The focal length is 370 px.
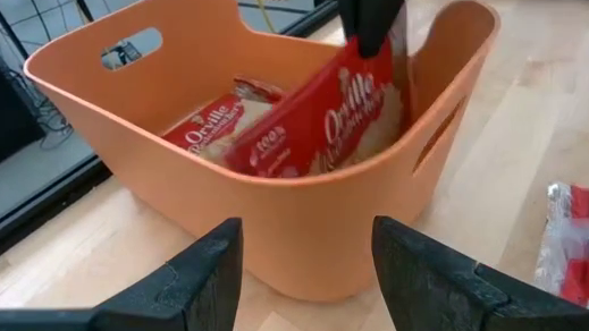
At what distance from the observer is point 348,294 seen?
20.4 cm

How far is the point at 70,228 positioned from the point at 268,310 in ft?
0.602

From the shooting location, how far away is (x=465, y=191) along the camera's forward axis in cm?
26.3

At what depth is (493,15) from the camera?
189 millimetres

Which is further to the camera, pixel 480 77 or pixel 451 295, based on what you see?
pixel 480 77

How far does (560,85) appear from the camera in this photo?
34.2 centimetres

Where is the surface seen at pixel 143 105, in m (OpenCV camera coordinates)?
(-0.137, -0.054, 0.327)

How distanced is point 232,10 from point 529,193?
28.9cm

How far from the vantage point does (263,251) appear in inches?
6.59

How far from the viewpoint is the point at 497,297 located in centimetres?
6.2

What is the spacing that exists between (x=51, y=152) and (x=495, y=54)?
2129mm

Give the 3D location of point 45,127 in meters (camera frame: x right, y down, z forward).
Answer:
(-1.465, -0.225, 2.076)

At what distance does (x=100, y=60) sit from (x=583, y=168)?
368 millimetres

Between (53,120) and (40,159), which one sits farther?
(53,120)

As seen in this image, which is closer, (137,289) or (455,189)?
(137,289)

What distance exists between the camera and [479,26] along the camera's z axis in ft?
0.657

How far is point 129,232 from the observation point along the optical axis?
27.3 centimetres
